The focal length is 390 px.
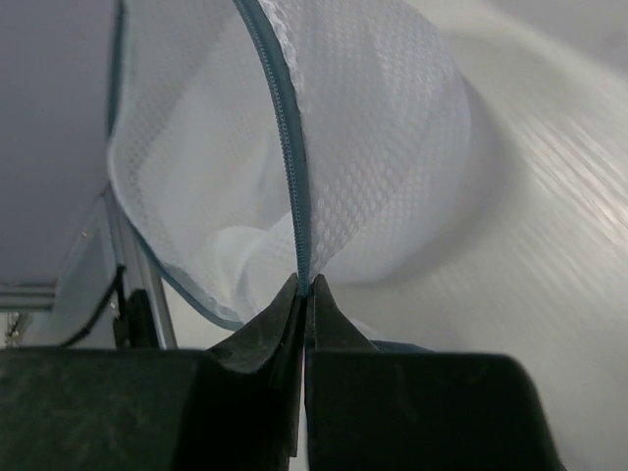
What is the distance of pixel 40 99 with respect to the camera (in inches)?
16.02

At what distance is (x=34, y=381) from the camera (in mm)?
32

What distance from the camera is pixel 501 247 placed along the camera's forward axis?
0.19 metres

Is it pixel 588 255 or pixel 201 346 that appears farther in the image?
pixel 201 346

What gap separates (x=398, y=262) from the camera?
0.22m

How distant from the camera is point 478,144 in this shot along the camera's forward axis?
0.665 feet

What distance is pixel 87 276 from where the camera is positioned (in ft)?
1.78

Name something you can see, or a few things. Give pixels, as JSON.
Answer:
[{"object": "laundry bag", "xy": [383, 147]}]

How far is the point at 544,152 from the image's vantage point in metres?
0.18

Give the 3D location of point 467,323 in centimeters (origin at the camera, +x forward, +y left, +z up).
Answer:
(19.3, -7.3, -4.5)

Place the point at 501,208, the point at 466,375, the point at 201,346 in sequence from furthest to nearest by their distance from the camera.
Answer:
the point at 201,346 → the point at 501,208 → the point at 466,375

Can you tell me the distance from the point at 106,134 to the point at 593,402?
0.52m

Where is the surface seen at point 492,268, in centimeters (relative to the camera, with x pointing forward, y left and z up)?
(18.9, -8.4, -1.7)

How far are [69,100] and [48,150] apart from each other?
75 millimetres

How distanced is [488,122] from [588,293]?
0.10 metres

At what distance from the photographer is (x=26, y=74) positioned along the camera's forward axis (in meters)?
0.38

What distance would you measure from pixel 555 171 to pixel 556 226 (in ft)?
0.08

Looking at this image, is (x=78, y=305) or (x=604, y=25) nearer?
(x=604, y=25)
